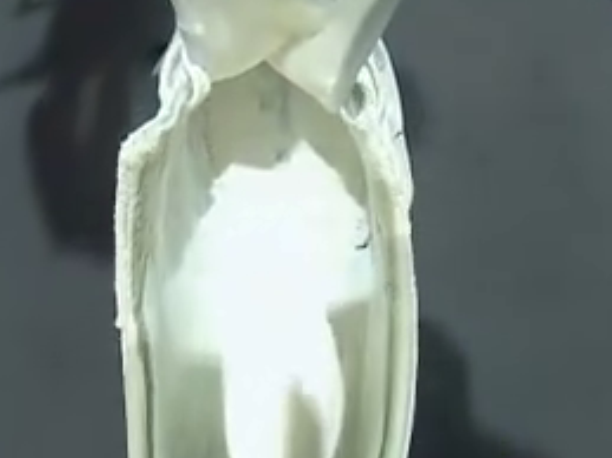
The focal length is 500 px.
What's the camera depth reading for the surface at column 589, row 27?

Close to 298 mm.

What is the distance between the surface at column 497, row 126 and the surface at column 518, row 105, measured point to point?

About 24 mm.

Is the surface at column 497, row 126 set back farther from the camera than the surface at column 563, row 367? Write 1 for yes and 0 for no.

1

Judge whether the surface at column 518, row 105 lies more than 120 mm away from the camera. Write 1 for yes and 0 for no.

1

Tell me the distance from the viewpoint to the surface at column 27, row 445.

Maybe 186 mm.

